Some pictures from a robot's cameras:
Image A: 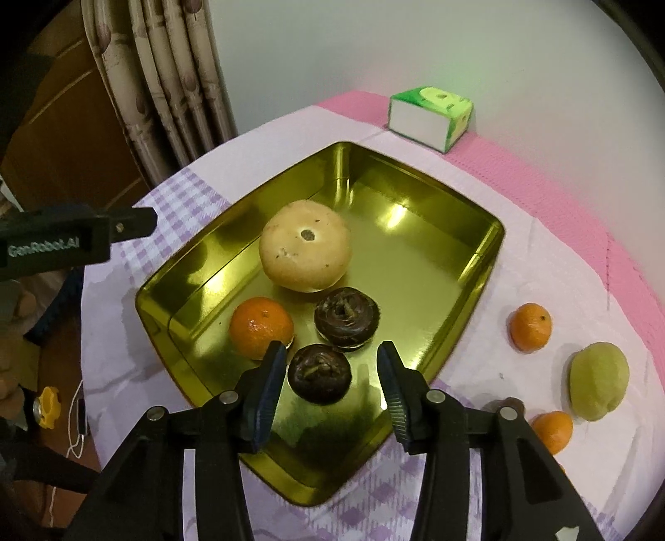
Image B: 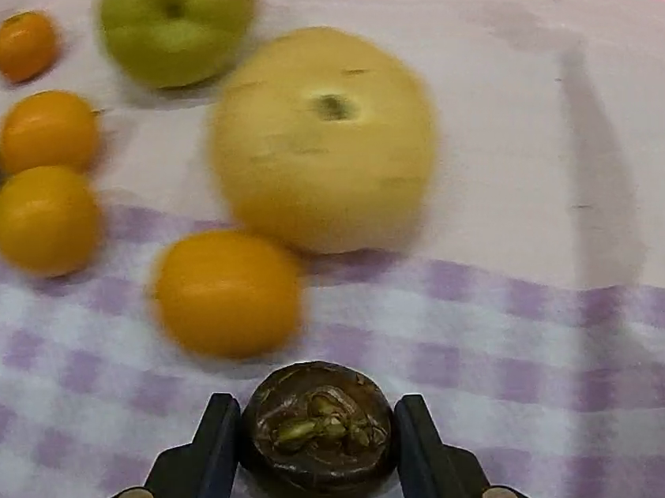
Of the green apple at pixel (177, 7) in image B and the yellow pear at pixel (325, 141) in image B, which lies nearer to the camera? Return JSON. {"result": "yellow pear"}
